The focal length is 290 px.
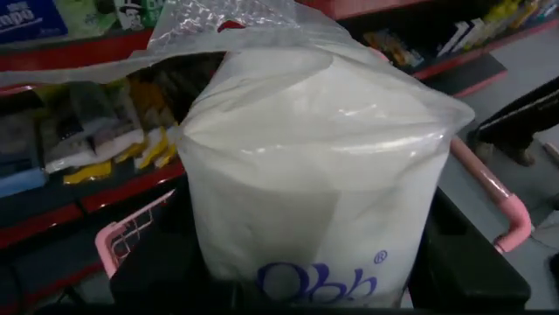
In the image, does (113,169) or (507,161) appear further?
(507,161)

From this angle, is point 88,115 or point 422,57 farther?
point 422,57

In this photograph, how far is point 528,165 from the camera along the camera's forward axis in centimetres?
165.9

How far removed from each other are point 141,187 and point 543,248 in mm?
1874

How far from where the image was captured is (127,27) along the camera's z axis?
0.369 meters

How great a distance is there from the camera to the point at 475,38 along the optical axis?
3.953 feet

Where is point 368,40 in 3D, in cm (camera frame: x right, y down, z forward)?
(34.0, -43.1, 106.0)

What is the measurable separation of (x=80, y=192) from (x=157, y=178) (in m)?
0.167

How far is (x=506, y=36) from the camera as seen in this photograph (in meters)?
1.347

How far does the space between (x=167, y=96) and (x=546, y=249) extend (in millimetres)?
1889

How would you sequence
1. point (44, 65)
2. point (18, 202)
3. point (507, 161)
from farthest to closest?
1. point (507, 161)
2. point (18, 202)
3. point (44, 65)

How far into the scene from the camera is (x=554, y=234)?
1.415m

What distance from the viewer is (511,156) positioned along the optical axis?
166.1 cm

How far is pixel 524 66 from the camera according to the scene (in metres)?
2.059

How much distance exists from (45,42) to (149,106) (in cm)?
40.4

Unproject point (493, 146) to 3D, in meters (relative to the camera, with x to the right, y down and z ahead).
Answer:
(1.246, -0.062, 1.631)

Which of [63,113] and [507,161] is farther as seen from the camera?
[507,161]

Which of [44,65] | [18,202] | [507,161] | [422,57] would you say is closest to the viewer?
[44,65]

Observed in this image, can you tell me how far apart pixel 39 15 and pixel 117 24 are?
3.04 inches

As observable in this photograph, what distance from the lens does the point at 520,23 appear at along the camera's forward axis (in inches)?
54.37

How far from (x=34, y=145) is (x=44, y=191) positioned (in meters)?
0.103

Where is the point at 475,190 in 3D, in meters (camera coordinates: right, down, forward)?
(1.040, 0.171, 1.488)

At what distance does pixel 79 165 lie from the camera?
26.23 inches
